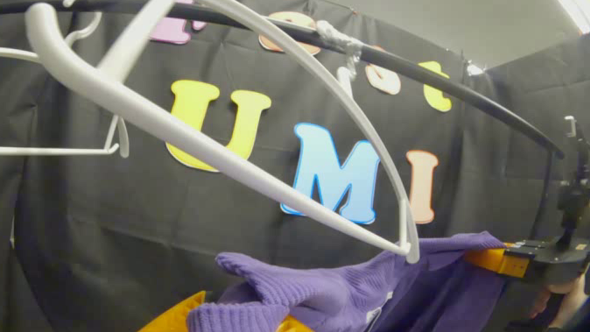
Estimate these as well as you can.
Query: Depth estimate for the surface at (193,164), please.
Result: Approximately 81.3 cm.
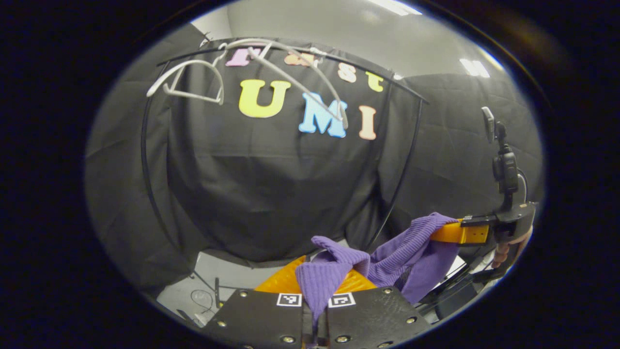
Query: Depth estimate for the surface at (191,196), please.
Result: Approximately 80.4 cm.
